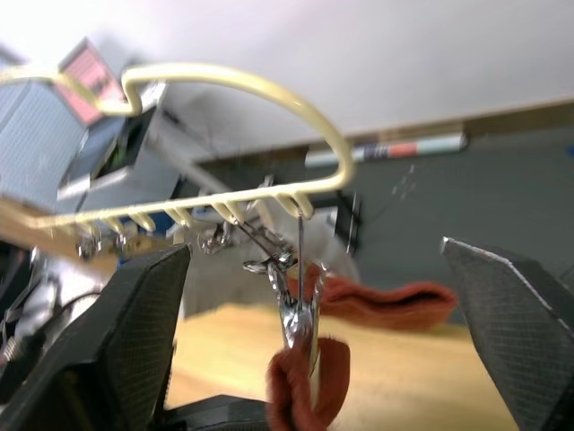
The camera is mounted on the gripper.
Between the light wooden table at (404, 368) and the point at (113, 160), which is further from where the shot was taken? point at (113, 160)
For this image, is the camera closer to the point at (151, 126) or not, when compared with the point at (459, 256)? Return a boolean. false
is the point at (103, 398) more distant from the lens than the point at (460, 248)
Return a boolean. false
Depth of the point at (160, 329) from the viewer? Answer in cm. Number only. 8
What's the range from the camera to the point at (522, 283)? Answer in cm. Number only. 7
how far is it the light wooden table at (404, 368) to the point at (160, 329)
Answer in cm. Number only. 31
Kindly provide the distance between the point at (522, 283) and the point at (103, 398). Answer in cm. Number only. 8
